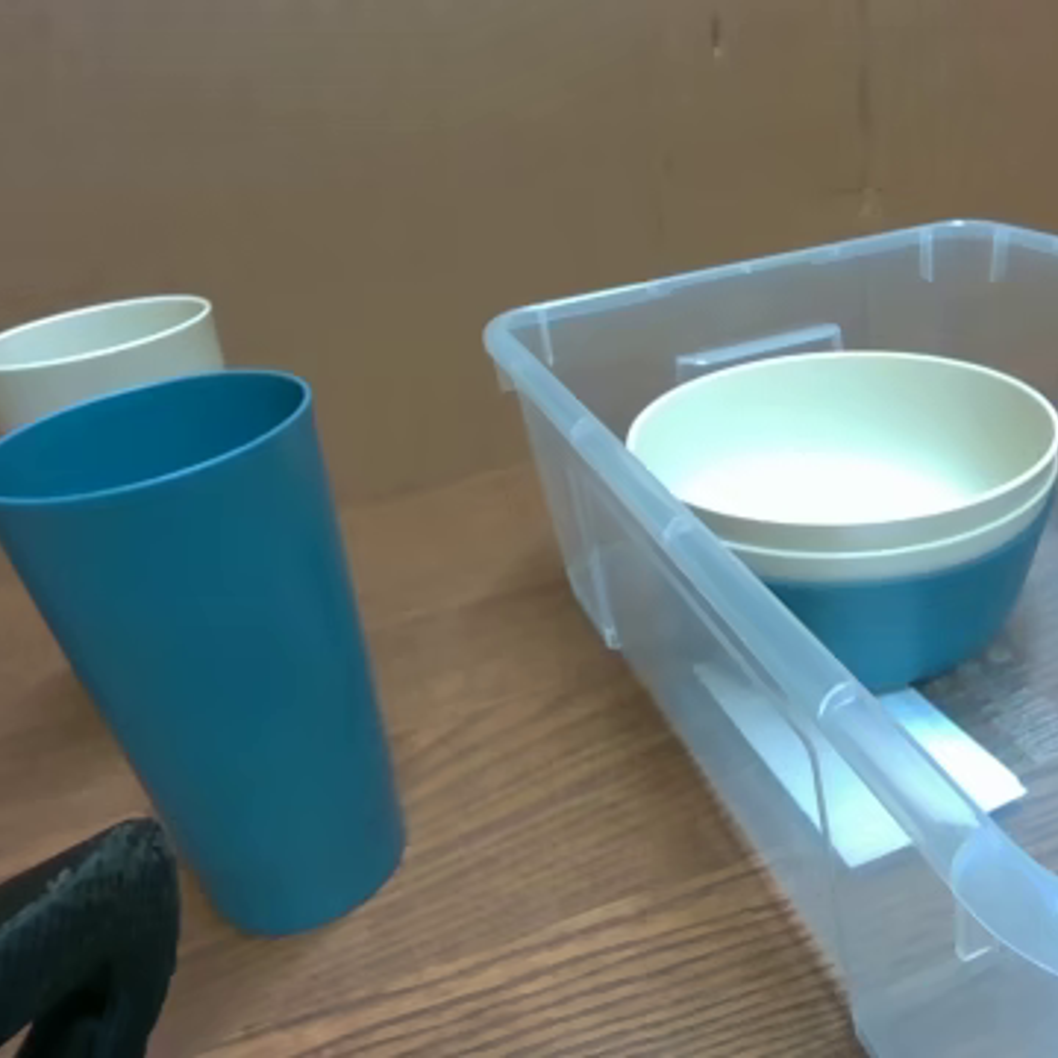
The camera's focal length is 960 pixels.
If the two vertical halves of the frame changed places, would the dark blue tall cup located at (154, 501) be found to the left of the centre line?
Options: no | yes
no
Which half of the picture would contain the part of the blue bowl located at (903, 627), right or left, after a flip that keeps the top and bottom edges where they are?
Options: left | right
left
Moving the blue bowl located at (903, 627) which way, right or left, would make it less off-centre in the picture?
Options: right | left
left
